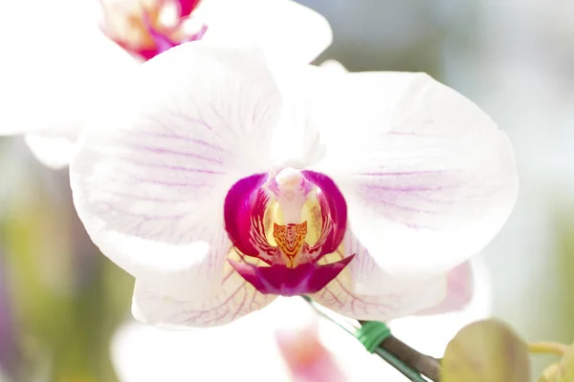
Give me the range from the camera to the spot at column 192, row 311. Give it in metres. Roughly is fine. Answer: about 0.21 meters
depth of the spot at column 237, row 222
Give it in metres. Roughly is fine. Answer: about 0.21 meters
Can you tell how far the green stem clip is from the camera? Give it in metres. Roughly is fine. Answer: about 0.23 meters
